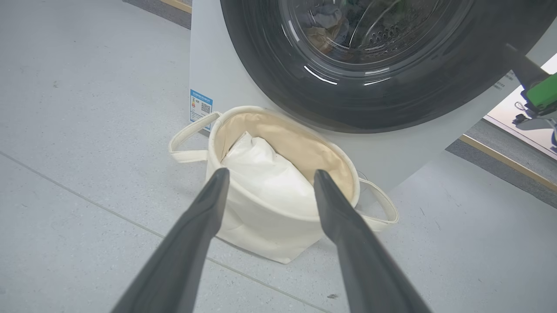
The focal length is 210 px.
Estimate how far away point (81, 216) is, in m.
0.43
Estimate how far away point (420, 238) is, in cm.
65.6
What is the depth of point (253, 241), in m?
0.43
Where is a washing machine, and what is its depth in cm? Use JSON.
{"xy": [384, 70], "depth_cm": 39.9}
